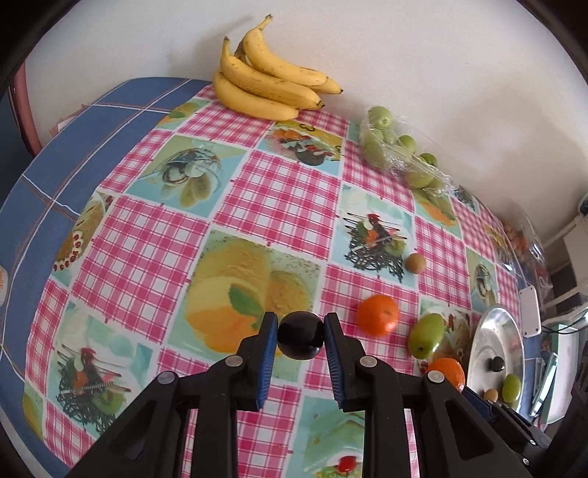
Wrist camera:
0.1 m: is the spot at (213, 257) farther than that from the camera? yep
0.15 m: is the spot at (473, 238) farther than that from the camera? yep
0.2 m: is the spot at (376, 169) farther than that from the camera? yep
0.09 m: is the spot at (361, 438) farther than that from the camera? yep
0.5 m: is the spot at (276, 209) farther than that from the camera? nope
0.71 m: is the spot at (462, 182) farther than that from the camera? nope
